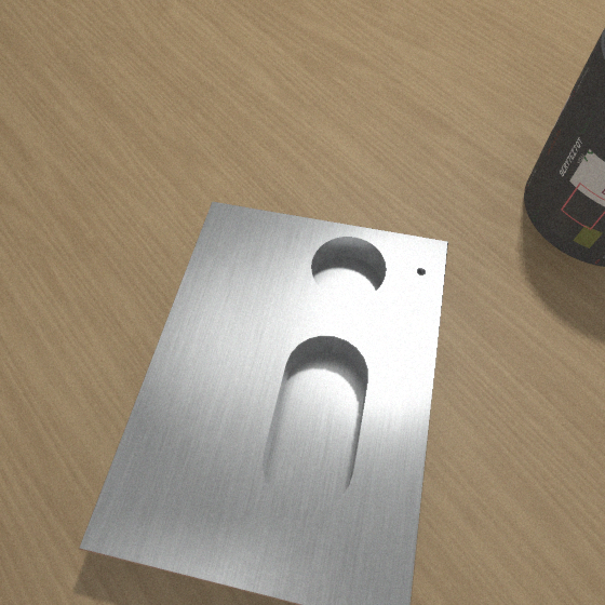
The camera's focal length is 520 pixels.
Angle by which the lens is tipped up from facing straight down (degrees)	29
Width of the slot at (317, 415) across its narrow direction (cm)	4.2
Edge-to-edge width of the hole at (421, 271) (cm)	0.5
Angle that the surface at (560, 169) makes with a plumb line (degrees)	2
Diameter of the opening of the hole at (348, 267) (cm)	4.2
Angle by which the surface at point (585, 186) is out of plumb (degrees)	1
